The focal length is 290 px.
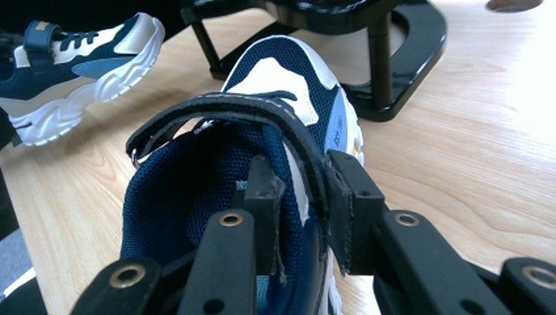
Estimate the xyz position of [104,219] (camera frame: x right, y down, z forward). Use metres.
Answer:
(-0.165, 0.060, 0.271)

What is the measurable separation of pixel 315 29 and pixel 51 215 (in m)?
0.322

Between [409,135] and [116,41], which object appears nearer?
[409,135]

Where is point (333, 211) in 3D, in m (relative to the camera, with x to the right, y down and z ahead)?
(0.018, 0.017, 0.090)

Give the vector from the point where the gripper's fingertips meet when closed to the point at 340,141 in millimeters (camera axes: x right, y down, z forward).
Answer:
(24, -15, 38)

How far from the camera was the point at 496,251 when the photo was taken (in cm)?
15.8

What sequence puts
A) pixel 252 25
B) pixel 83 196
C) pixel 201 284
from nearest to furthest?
pixel 201 284
pixel 83 196
pixel 252 25

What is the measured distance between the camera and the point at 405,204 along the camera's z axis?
19.3 cm

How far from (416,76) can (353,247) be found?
0.775ft

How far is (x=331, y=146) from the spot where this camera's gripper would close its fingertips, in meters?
0.033

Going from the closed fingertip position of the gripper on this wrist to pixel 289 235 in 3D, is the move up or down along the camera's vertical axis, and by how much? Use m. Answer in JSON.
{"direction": "down", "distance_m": 0.019}

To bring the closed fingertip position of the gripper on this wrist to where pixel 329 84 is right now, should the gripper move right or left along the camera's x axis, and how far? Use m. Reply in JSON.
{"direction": "right", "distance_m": 0.021}

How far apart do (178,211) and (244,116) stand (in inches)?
2.24

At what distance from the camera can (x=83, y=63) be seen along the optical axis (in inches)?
12.61

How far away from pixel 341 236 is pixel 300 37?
38.4cm

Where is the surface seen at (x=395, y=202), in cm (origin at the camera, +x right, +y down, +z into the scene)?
(8.1, 3.2, 19.5)

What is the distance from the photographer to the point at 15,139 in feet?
1.519

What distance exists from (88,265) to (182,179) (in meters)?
0.182

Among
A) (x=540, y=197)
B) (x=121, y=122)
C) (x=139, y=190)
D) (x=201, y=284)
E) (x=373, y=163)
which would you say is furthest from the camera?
(x=121, y=122)

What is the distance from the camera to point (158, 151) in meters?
0.110

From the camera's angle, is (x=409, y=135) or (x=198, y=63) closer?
(x=409, y=135)

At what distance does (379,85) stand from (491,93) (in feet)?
0.315

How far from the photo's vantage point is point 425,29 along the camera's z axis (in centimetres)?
31.2

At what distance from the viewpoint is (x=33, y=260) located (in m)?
0.261

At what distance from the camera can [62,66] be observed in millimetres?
315

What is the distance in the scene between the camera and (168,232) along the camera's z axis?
0.122m

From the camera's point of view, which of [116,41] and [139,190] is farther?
[116,41]
